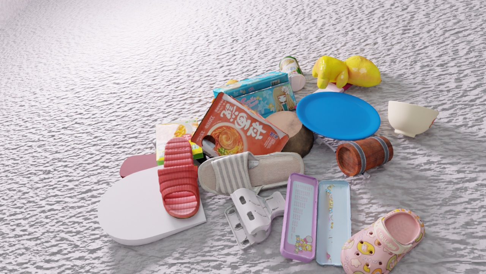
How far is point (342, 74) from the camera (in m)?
1.022
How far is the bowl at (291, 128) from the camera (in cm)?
96.9
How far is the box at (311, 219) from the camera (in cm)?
78.2
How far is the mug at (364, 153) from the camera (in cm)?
84.9
